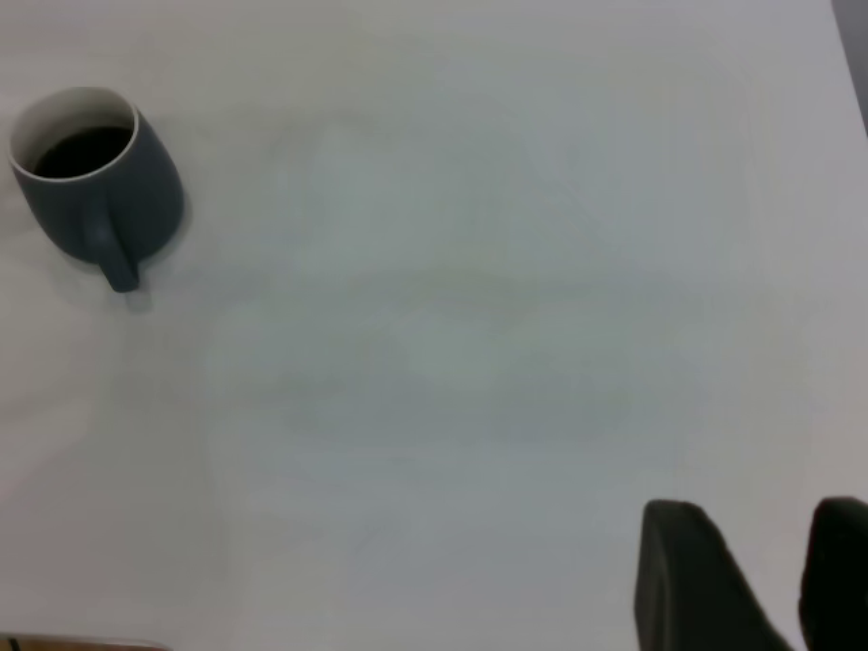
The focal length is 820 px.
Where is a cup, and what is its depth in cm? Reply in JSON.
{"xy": [96, 185], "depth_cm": 49.7}
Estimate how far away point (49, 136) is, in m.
0.535
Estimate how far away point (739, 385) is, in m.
0.524
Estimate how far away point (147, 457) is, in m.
0.491
